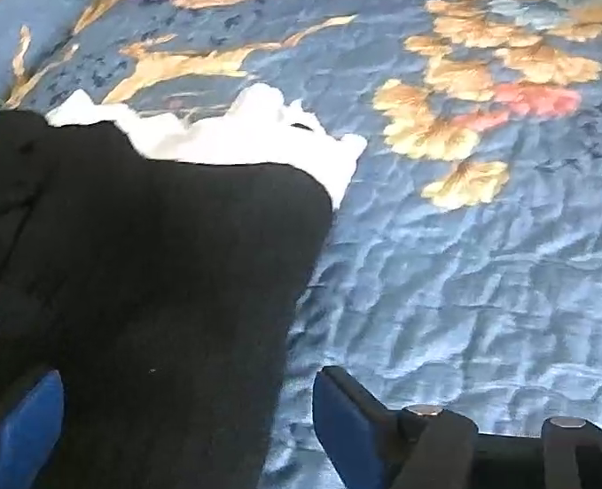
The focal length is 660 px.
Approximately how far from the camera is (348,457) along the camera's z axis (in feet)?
0.356

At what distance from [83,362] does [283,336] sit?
2.67 inches

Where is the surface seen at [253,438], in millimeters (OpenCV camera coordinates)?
(-14, 61, 201)

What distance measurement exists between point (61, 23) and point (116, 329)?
466mm

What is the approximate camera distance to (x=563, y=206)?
0.962 ft

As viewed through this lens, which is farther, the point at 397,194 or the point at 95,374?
the point at 397,194

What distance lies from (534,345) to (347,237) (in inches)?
3.73

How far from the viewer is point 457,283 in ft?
0.881

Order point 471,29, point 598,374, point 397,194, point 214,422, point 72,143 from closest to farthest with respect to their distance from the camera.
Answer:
point 214,422 → point 598,374 → point 72,143 → point 397,194 → point 471,29

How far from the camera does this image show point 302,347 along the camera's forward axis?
25.4cm

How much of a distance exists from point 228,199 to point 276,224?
0.022 meters

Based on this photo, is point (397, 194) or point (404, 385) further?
point (397, 194)

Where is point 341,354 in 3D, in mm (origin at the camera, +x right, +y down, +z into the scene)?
(16, 42, 250)

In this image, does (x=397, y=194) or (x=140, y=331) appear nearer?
(x=140, y=331)

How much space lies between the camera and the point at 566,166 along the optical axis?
0.311 metres

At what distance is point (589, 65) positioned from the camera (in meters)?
0.372

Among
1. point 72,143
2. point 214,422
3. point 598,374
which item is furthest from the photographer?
point 72,143

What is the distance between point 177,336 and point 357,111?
0.185m

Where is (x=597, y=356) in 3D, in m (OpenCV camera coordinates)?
(0.118, 0.044, 0.240)

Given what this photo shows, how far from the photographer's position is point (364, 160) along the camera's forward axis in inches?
12.78

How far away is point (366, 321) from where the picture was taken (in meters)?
0.260

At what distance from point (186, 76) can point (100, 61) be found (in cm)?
8.4

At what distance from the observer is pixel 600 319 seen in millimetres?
251
